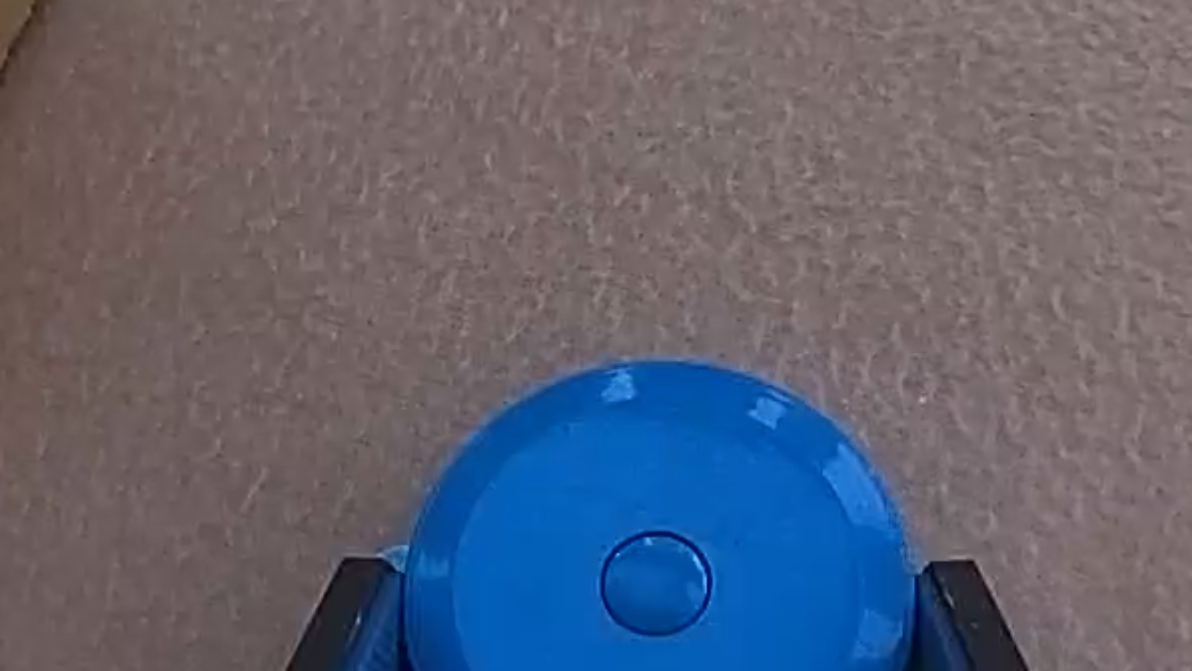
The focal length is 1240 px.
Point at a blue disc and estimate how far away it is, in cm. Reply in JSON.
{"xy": [663, 574], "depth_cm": 11.4}
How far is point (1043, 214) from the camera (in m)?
0.143
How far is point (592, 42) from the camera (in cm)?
15.8
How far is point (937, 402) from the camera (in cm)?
13.7
